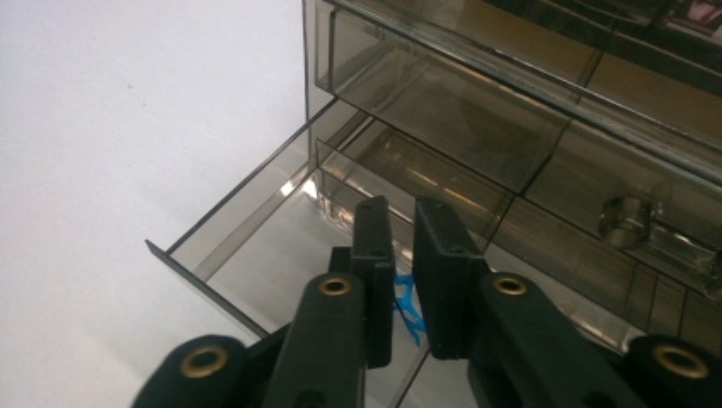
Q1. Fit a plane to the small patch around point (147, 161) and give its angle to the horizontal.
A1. Around 0°

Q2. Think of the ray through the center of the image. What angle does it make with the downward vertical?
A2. Around 35°

